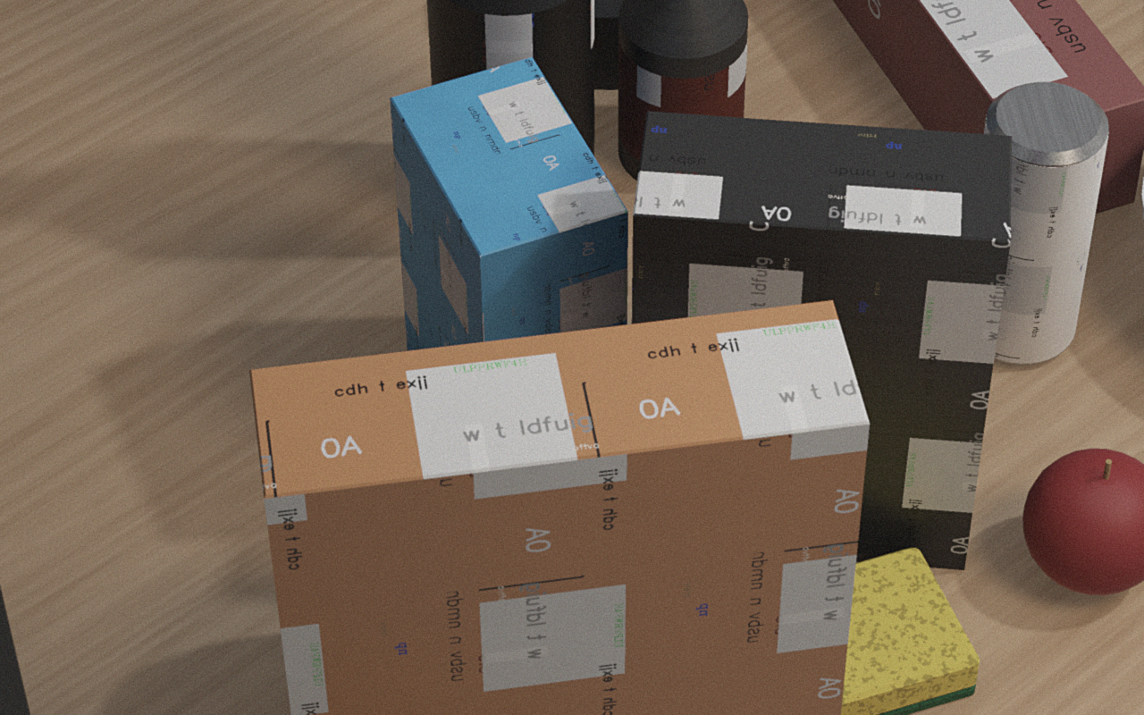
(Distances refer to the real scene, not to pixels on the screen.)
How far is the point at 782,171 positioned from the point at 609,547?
9.02 inches

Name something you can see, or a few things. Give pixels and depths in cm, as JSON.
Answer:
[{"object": "box", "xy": [502, 214], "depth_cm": 124.2}]

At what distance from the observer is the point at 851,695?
1243mm

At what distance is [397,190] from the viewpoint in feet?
4.36

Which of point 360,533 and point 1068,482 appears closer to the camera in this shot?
point 360,533

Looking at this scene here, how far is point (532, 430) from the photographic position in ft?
3.27

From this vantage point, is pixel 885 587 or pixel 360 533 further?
pixel 885 587

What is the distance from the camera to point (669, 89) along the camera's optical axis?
1.43 m

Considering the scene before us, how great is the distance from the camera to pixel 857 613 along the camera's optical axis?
50.06 inches

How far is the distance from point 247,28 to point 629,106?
0.23 m

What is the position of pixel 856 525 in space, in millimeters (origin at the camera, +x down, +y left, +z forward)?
(57, -97, 1038)

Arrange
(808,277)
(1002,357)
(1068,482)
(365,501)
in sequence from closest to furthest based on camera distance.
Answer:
1. (365,501)
2. (808,277)
3. (1068,482)
4. (1002,357)

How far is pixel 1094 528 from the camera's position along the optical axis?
4.159 ft

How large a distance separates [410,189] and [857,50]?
1.098ft

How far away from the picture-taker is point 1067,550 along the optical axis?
1273 mm

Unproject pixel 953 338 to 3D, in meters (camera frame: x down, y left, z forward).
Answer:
(-0.008, -0.152, 1.211)

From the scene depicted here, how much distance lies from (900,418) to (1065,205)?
0.14 m

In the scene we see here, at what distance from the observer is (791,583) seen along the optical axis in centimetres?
105.6
